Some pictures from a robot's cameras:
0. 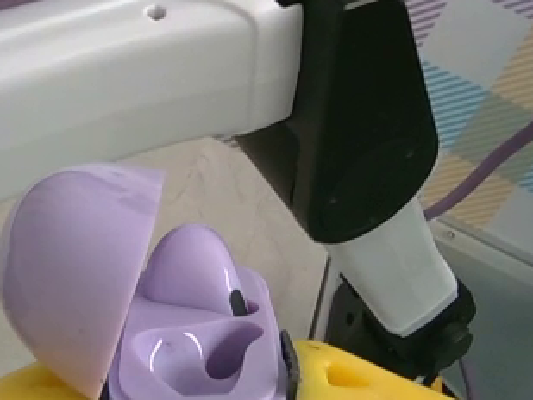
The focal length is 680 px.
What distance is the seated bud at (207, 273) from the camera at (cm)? 9.2 centimetres.
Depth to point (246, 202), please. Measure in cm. 71.4 centimetres.
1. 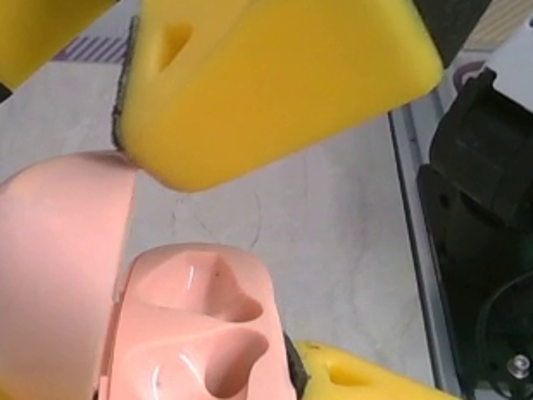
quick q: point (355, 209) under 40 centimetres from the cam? Nope.
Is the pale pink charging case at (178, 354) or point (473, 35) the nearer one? The pale pink charging case at (178, 354).
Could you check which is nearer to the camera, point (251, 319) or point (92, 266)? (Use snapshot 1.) Point (92, 266).
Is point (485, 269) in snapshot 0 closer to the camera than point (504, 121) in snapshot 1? Nope.
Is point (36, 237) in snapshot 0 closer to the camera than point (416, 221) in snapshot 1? Yep.
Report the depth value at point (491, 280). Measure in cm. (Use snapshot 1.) 47.9 centimetres.
